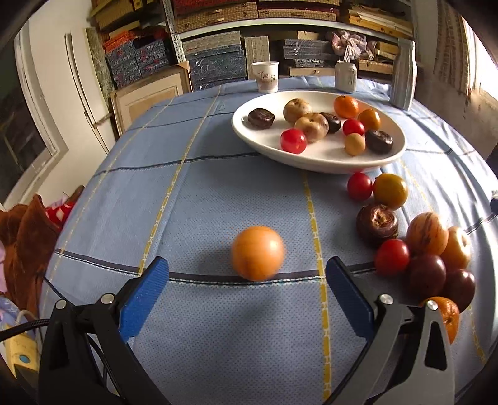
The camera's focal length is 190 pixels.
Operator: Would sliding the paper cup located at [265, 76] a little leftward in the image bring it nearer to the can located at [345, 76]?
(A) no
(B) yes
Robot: (A)
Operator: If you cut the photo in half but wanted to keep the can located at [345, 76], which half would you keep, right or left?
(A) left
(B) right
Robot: (B)
